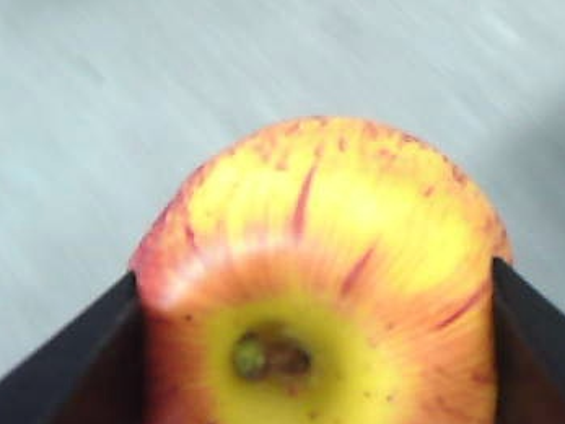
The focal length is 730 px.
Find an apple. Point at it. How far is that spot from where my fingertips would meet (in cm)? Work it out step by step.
Where the fingertips would meet: pixel (316, 290), depth ≈ 12.3 cm
Apple: pixel (315, 269), depth ≈ 9.2 cm
Ahead = object depth − fingertip depth = 9.2 − 12.3 = -3.1 cm
Right of the fingertips ≈ 0.0 cm
Down from the fingertips ≈ -1.0 cm
Total distance = √(ahead² + right² + down²) = √((-3.1)² + 0.0² + (-1.0)²) = 3.3 cm
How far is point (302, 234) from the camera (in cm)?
9.3
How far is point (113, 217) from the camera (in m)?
0.326
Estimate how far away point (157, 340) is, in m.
0.101
